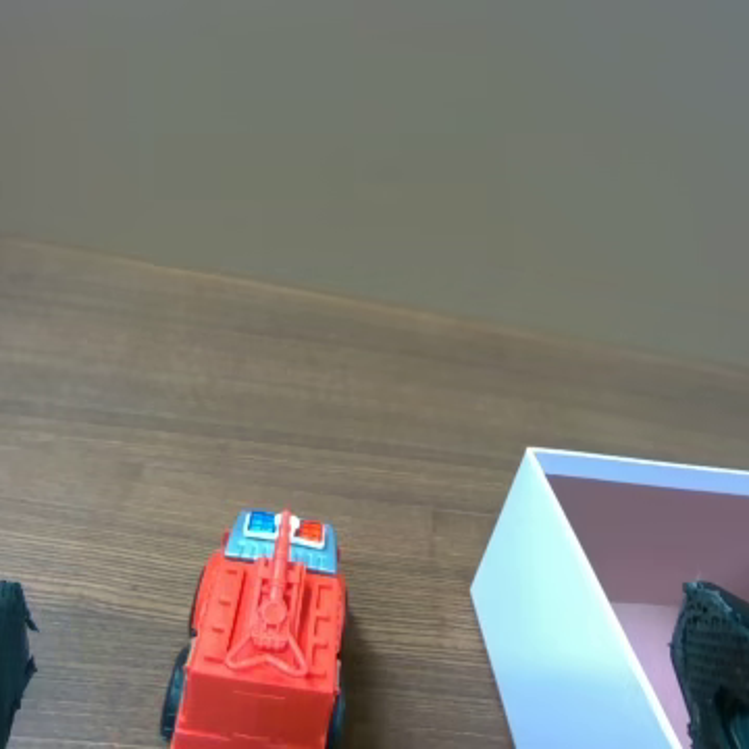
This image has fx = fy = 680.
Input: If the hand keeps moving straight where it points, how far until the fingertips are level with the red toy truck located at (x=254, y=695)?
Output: 67 mm
